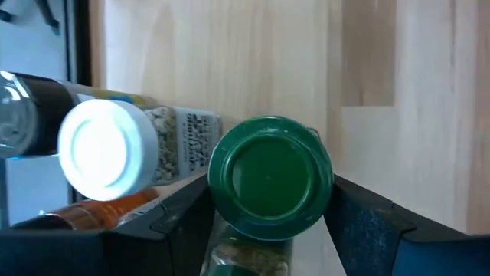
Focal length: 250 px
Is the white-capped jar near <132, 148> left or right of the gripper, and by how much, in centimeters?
About 5.8 centimeters left, I think.
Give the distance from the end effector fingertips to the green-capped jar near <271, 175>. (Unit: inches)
Something like 1.1 inches.
